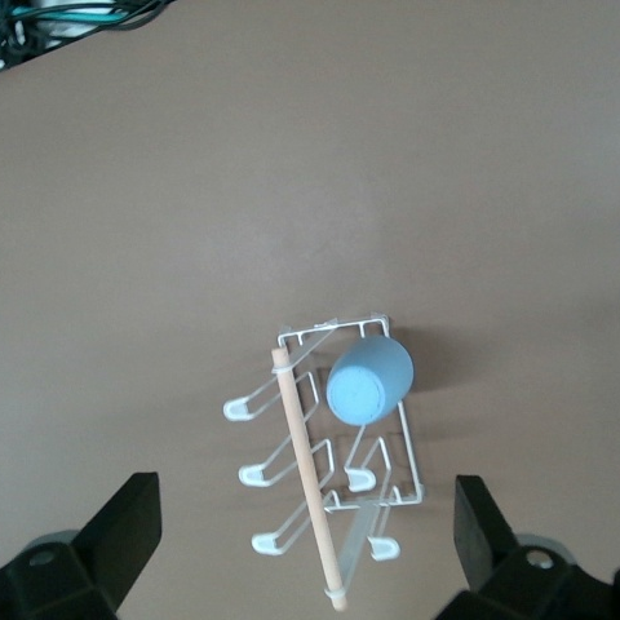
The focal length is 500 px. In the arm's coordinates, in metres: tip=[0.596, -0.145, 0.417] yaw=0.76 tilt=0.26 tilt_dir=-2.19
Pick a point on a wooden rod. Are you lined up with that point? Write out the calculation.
Wooden rod: pixel (305, 479)
Going straight down, the gripper lands at: (422, 319)
Error right in the image ≈ -0.087 m
Error up in the image ≈ -0.119 m
Image right, in the arm's axes = (cos(yaw), sin(yaw)) = (cos(0.76), sin(0.76)) = (0.725, 0.689)
Image up, in the arm's axes = (-sin(yaw), cos(yaw)) = (-0.689, 0.725)
Move = error right × image right + error up × image up = -0.087 × (0.725, 0.689) + (-0.119) × (-0.689, 0.725) = (0.019, -0.146) m
Target = tip + move = (0.596, -0.145) + (0.019, -0.146) = (0.615, -0.291) m
Length of the move = √(0.019² + (-0.146)²) = 0.147 m
Lined up (within 0.02 m)? 0.147 ≥ 0.02, so no
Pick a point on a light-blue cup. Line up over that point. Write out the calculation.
Light-blue cup: pixel (371, 379)
Going straight down, the gripper lands at: (422, 319)
Error right in the image ≈ -0.029 m
Error up in the image ≈ -0.028 m
Image right, in the arm's axes = (cos(yaw), sin(yaw)) = (cos(0.76), sin(0.76)) = (0.725, 0.689)
Image up, in the arm's axes = (-sin(yaw), cos(yaw)) = (-0.689, 0.725)
Move = error right × image right + error up × image up = -0.029 × (0.725, 0.689) + (-0.028) × (-0.689, 0.725) = (-0.002, -0.040) m
Target = tip + move = (0.596, -0.145) + (-0.002, -0.040) = (0.594, -0.185) m
Length of the move = √((-0.002)² + (-0.040)²) = 0.040 m
Lined up to begin with (within 0.02 m)? 0.040 ≥ 0.02, so no
